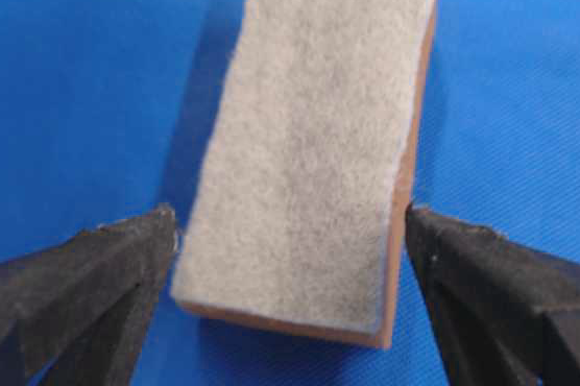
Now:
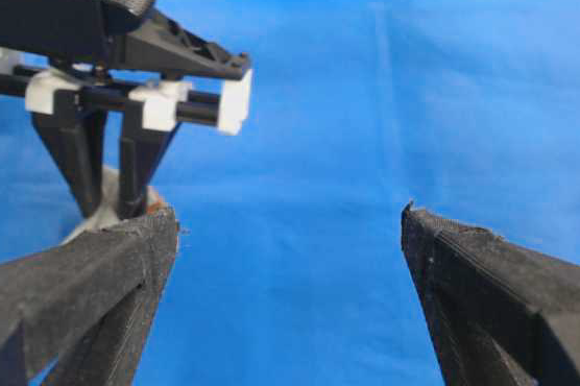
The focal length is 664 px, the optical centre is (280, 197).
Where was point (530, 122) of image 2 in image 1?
out of view
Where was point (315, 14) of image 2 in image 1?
out of view
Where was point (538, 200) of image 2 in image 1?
out of view
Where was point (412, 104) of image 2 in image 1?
out of view
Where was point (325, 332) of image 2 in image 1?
out of view
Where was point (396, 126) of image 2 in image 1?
out of view
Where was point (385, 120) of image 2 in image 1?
out of view
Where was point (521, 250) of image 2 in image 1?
on the gripper
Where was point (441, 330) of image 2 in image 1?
on the gripper
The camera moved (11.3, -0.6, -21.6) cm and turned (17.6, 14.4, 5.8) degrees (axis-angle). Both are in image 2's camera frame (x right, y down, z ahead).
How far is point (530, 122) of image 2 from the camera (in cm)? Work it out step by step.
Match in image 1: out of view, so can't triangulate
Depth by eye: about 47.2 cm
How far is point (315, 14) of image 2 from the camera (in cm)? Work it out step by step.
Match in image 1: out of view, so can't triangulate
Depth by eye: about 53.8 cm
